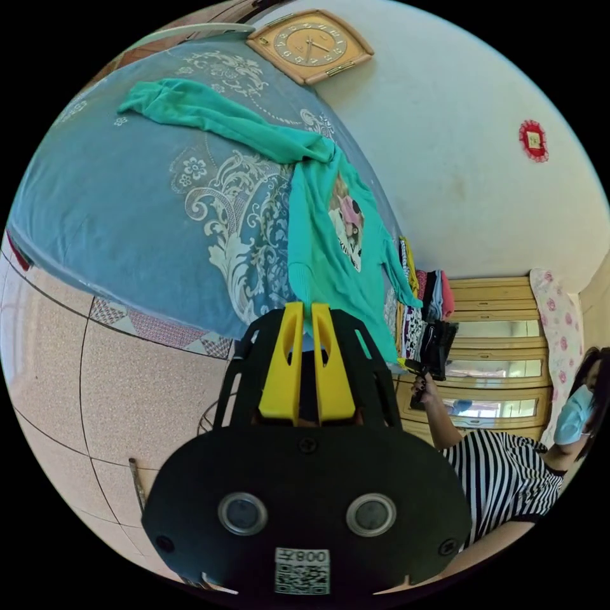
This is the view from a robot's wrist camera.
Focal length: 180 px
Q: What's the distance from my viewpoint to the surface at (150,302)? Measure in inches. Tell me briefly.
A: Estimated at 7.4 inches.
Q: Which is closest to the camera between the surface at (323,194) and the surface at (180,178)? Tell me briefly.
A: The surface at (180,178) is in front.
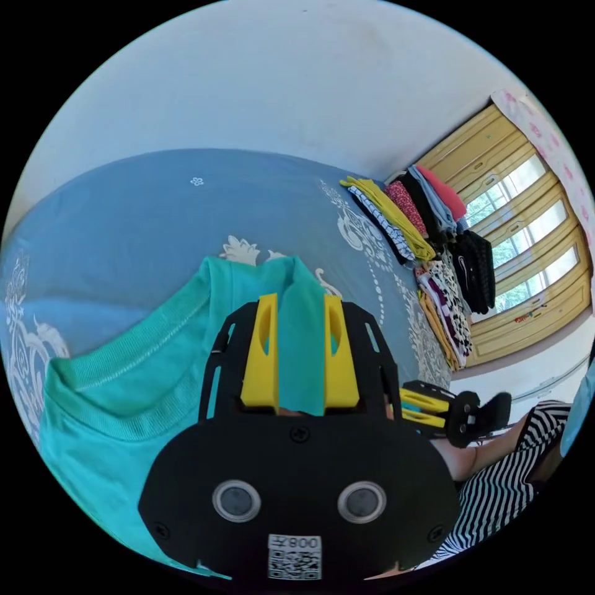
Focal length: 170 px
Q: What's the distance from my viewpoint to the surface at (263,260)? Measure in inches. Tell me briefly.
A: Estimated at 10.3 inches.
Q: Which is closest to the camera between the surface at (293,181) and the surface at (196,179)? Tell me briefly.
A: The surface at (196,179) is in front.
